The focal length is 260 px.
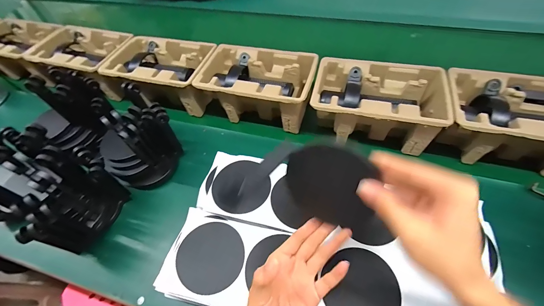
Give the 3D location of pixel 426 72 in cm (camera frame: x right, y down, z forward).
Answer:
(28.6, -14.9, 47.6)

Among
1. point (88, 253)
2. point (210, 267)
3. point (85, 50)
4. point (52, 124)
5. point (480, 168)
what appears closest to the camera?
point (210, 267)

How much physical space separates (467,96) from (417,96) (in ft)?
0.312

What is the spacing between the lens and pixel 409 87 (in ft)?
1.548

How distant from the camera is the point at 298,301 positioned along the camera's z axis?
0.926 ft

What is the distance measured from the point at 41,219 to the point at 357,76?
54.3cm

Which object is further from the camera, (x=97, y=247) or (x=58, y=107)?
(x=58, y=107)

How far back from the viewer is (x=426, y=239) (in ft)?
0.678

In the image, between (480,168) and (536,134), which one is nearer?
(536,134)

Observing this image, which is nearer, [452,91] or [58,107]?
[452,91]

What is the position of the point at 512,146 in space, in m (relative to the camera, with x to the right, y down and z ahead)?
(0.424, -0.011, 0.454)

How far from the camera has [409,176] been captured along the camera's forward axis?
0.739 feet

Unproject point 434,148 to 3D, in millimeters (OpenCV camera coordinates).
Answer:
(316, -8, 502)

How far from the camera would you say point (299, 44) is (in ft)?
3.698

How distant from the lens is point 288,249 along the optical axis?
0.304m

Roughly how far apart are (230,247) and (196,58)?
419 millimetres

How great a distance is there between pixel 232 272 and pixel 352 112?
0.309 m

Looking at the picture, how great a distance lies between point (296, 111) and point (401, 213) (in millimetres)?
303

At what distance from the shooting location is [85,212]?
0.419 metres

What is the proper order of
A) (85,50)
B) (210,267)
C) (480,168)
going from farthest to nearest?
(85,50)
(480,168)
(210,267)

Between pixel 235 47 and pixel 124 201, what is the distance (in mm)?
385

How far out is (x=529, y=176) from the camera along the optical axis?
0.453 metres

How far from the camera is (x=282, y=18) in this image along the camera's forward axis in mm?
1025
